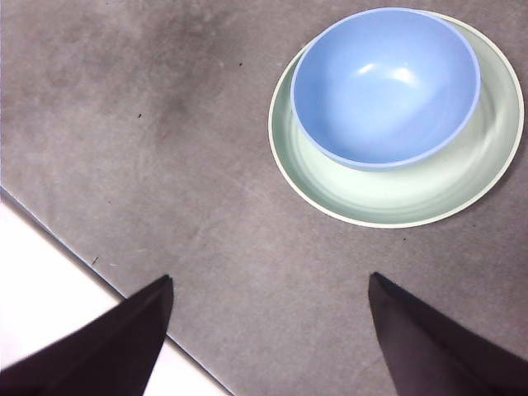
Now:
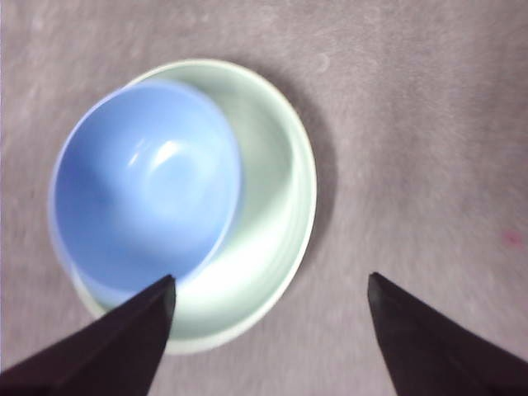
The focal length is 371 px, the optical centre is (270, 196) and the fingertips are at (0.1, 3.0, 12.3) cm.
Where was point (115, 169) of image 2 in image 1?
[340, 71]
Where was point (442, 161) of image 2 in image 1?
out of view
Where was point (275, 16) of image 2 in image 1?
[519, 13]
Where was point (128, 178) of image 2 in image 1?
[345, 82]
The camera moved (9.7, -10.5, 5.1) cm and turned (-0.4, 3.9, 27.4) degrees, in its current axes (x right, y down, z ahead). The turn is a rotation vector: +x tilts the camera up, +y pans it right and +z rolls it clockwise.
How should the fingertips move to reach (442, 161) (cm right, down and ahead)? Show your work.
Match in image 1: out of view, so can't triangulate
Depth ≈ 24.1 cm
Right of the camera = (x − centre x) × depth ÷ focal length = (442 − 270) × 24.1 ÷ 371 = 11.2 cm
Down from the camera = (y − centre y) × depth ÷ focal length = (161 − 196) × 24.1 ÷ 371 = -2.3 cm
From the fingertips = (right, down, depth) − fingertips = (11.2, -2.3, 24.1) − (0.1, 3.0, 12.3) = (11.1, -5.3, 11.8) cm
Is that point where the fingertips would close? no
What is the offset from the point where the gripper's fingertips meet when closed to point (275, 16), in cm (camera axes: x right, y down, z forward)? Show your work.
Match in image 1: (519, 13)
Lens distortion: small
Without the rotation = (519, 13) rotated by (0.4, -3.9, -27.4) degrees = (378, -70)
Shift in x = 378 − 275 = 103 px
Pixels from centre = 378 − 270 = 108 px
Depth = (focal length × move right − pixels from centre × move ahead) ÷ shift = (371 × 9.7 − 108 × 5.1) ÷ 103 = (3598.7 − 550.8) ÷ 103 = 3047.9 ÷ 103 = 29.6 cm
Right of the camera = (x − centre x) × depth ÷ focal length = (275 − 270) × 29.6 ÷ 371 = 0.4 cm
Down from the camera = (y − centre y) × depth ÷ focal length = (16 − 196) × 29.6 ÷ 371 = -14.4 cm
From the fingertips = (right, down, depth) − fingertips = (0.4, -14.4, 29.6) − (0.1, 3.0, 12.3) = (0.3, -17.4, 17.3) cm
Is that point where the fingertips would close? no
